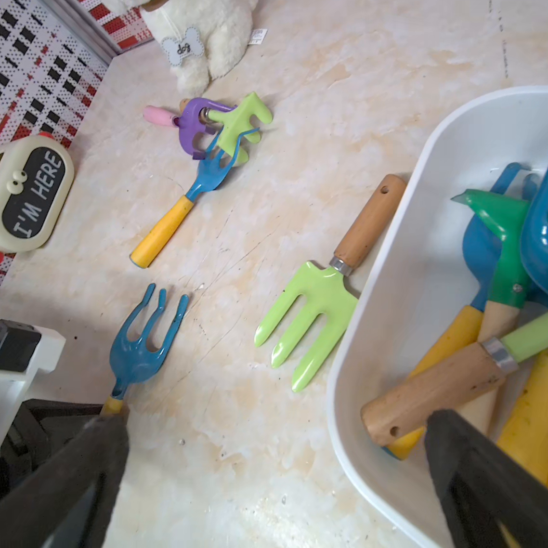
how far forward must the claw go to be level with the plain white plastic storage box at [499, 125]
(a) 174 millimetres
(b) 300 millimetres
(a) 174 millimetres

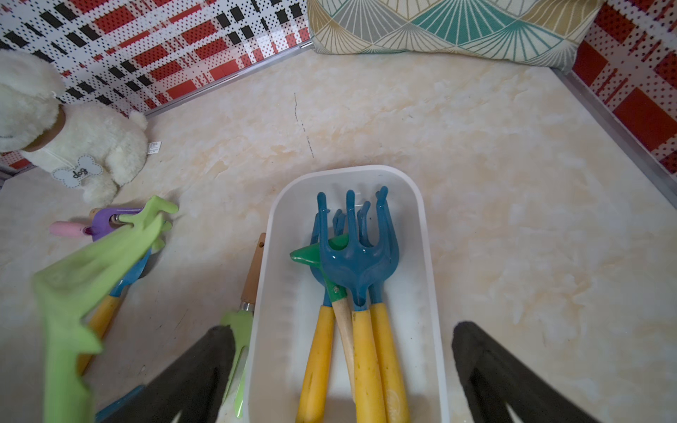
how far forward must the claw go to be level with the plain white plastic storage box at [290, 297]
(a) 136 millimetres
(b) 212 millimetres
(a) 136 millimetres

